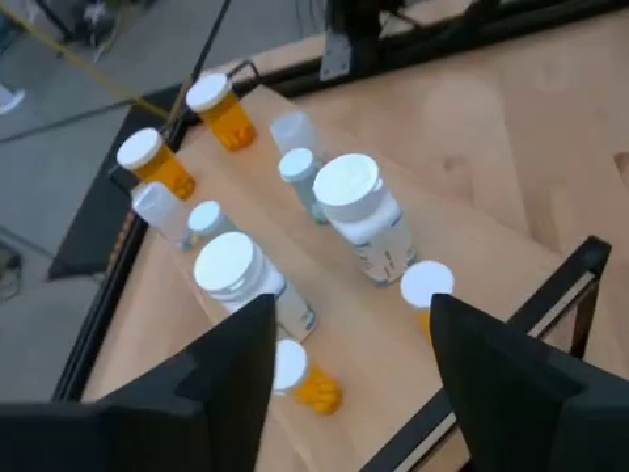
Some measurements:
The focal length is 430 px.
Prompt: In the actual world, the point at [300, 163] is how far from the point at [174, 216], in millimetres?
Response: 127 mm.

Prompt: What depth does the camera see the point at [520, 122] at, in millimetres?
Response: 516 mm.

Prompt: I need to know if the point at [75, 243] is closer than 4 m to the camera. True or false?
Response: True.

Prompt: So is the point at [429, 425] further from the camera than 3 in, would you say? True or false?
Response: True.

